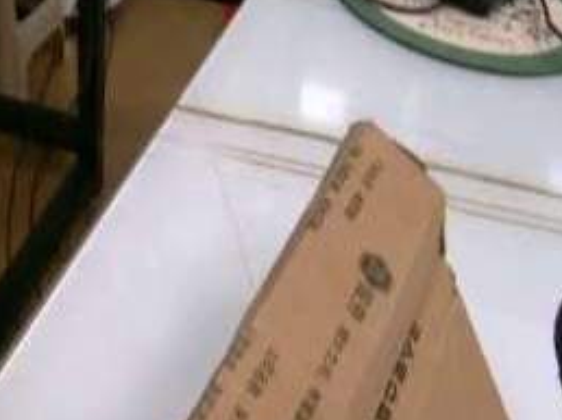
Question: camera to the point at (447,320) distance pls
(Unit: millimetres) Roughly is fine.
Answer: 281 mm

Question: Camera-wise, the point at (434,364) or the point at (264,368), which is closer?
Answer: the point at (264,368)

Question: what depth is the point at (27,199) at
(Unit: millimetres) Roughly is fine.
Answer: 1636 mm

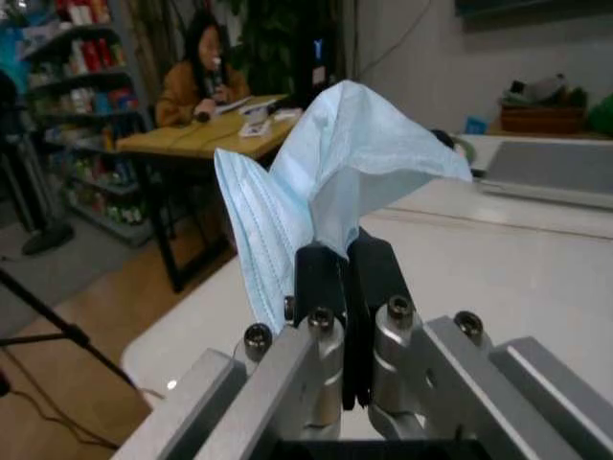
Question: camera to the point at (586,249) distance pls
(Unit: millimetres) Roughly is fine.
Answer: 409 mm

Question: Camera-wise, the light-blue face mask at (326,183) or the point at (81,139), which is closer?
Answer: the light-blue face mask at (326,183)

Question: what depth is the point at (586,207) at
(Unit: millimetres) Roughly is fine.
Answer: 472 mm

